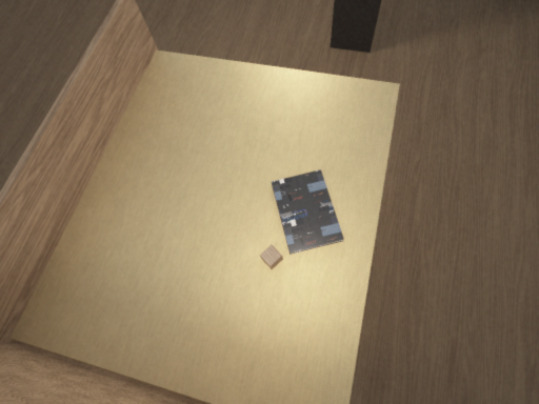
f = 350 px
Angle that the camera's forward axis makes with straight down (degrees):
24 degrees
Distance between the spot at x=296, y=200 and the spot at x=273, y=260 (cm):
18.0 cm
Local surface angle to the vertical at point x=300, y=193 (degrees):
90 degrees
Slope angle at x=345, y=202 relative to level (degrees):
0 degrees
